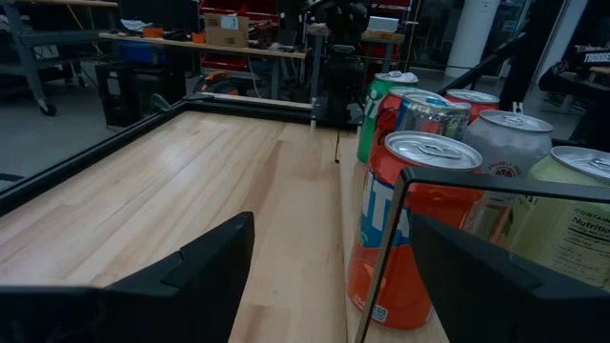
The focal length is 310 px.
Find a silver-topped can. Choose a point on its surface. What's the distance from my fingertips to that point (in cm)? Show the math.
Where the fingertips would meet: at (335, 228), depth ≈ 11.0 cm
Silver-topped can: at (435, 115), depth ≈ 22.8 cm
Forward = object depth - fingertip depth = 22.8 - 11.0 = 11.8 cm
Right of the fingertips ≈ 8.5 cm
Down from the fingertips ≈ -6.2 cm
Straight-line distance = √(forward² + right² + down²) = √(11.8² + 8.5² + (-6.2)²) = 15.8 cm
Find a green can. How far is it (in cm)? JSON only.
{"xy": [395, 79], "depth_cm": 38.2}
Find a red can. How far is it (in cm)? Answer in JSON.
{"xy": [483, 101], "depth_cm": 32.0}
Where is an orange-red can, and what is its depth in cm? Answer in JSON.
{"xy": [414, 149], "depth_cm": 17.7}
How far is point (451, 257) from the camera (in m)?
0.08
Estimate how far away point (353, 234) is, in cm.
30.2
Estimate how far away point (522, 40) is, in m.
0.62
